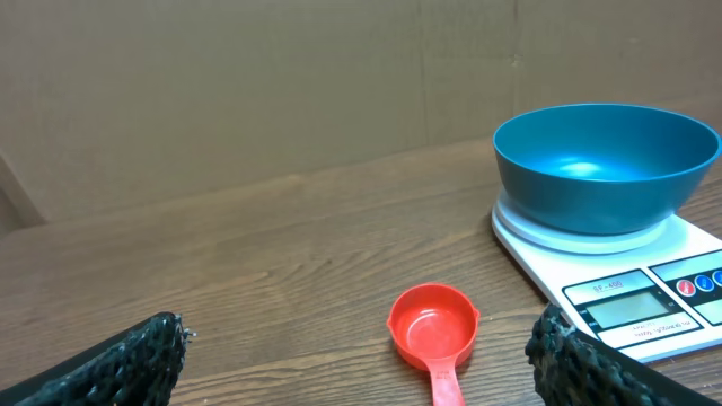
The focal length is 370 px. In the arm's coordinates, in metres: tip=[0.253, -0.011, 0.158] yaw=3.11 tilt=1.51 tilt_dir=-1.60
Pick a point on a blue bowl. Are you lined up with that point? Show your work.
Blue bowl: pixel (605, 166)
Going straight down, the gripper lands: below the picture
Offset right in the picture ≈ 0.239 m
Offset up in the picture ≈ 0.284 m
Picture right, in the arm's axes = (cos(yaw), sin(yaw)) = (cos(3.11), sin(3.11)) = (-1.000, 0.032)
Picture up, in the arm's axes = (-sin(yaw), cos(yaw)) = (-0.032, -1.000)
Move = offset right × picture right + offset up × picture up = 0.239 × (-1.000, 0.032) + 0.284 × (-0.032, -1.000) = (-0.248, -0.276) m
Goal = tip + move = (0.253, -0.011) + (-0.248, -0.276) = (0.005, -0.287) m
Distance to move = √((-0.248)² + (-0.276)²) = 0.371 m
Lined up (within 0.02 m)? 0.371 ≥ 0.02, so no
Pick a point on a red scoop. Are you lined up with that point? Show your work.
Red scoop: pixel (434, 328)
Going straight down, the gripper lands: below the picture
Offset right in the picture ≈ 0.034 m
Offset up in the picture ≈ 0.135 m
Picture right, in the arm's axes = (cos(yaw), sin(yaw)) = (cos(3.11), sin(3.11)) = (-1.000, 0.032)
Picture up, in the arm's axes = (-sin(yaw), cos(yaw)) = (-0.032, -1.000)
Move = offset right × picture right + offset up × picture up = 0.034 × (-1.000, 0.032) + 0.135 × (-0.032, -1.000) = (-0.038, -0.134) m
Goal = tip + move = (0.253, -0.011) + (-0.038, -0.134) = (0.215, -0.145) m
Distance to move = √((-0.038)² + (-0.134)²) = 0.139 m
Lined up (within 0.02 m)? 0.139 ≥ 0.02, so no
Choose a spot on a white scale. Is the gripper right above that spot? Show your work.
White scale: pixel (632, 296)
Going straight down, the gripper lands: below the picture
Offset right in the picture ≈ 0.180 m
Offset up in the picture ≈ 0.134 m
Picture right, in the arm's axes = (cos(yaw), sin(yaw)) = (cos(3.11), sin(3.11)) = (-1.000, 0.032)
Picture up, in the arm's axes = (-sin(yaw), cos(yaw)) = (-0.032, -1.000)
Move = offset right × picture right + offset up × picture up = 0.180 × (-1.000, 0.032) + 0.134 × (-0.032, -1.000) = (-0.184, -0.128) m
Goal = tip + move = (0.253, -0.011) + (-0.184, -0.128) = (0.069, -0.139) m
Distance to move = √((-0.184)² + (-0.128)²) = 0.224 m
Lined up (within 0.02 m)? 0.224 ≥ 0.02, so no
